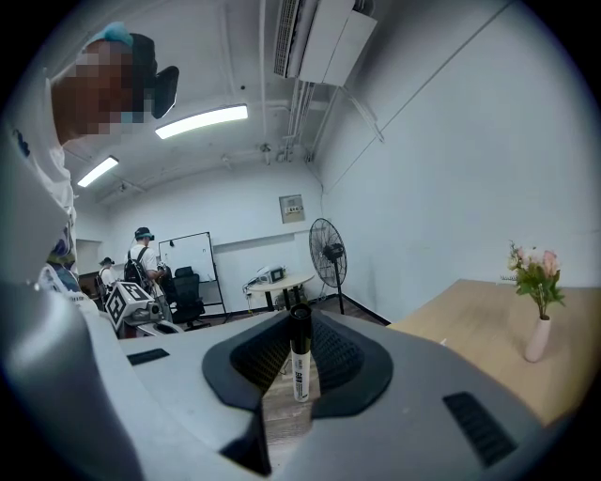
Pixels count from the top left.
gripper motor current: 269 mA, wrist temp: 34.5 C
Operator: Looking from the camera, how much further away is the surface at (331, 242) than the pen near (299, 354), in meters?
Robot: 1.46 metres
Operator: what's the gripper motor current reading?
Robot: 269 mA
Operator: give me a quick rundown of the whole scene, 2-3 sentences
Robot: A fisheye view of a white-walled room with ceiling lights and exposed pipes. A wooden table with pink flowers in a vase is on the right, and a whiteboard and a black office chair are at the back. A person wearing a headset is close by on the left, with more people further back.
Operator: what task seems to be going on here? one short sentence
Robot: The gripper seems to be picking up or holding a marker.
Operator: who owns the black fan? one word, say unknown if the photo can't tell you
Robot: Unknown
